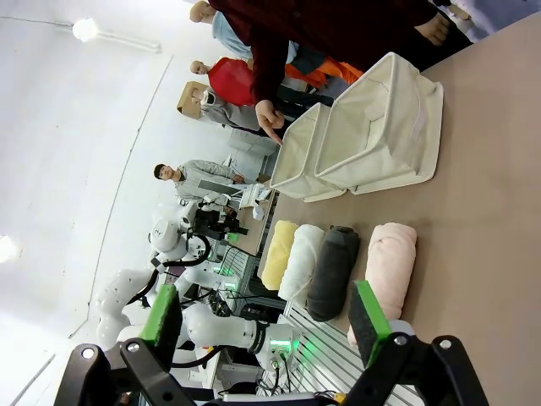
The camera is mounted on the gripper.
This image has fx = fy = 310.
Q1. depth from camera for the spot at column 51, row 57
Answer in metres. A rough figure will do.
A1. roughly 3.7 m

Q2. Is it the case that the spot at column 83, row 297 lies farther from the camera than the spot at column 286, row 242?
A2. yep

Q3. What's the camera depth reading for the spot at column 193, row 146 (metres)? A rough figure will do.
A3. roughly 4.6 m

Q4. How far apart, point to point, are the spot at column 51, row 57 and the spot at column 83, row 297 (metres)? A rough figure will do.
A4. roughly 4.0 m

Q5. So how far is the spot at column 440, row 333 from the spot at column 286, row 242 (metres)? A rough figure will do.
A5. roughly 0.6 m

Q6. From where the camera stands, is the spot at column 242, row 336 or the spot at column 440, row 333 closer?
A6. the spot at column 440, row 333

